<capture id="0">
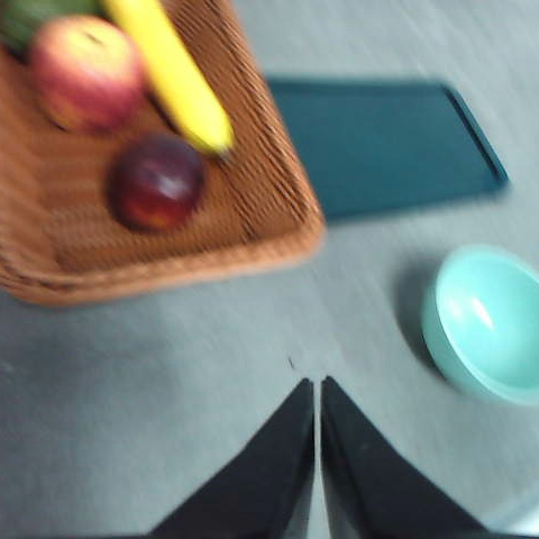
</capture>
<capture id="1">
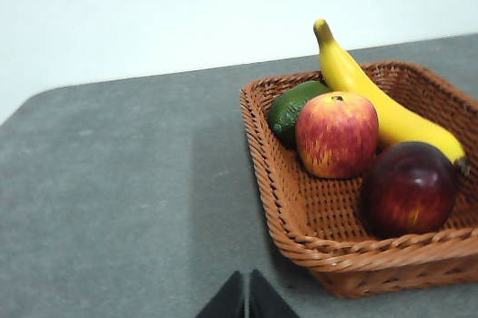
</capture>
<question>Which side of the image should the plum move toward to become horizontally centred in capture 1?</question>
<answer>left</answer>
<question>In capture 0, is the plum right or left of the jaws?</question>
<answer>left</answer>
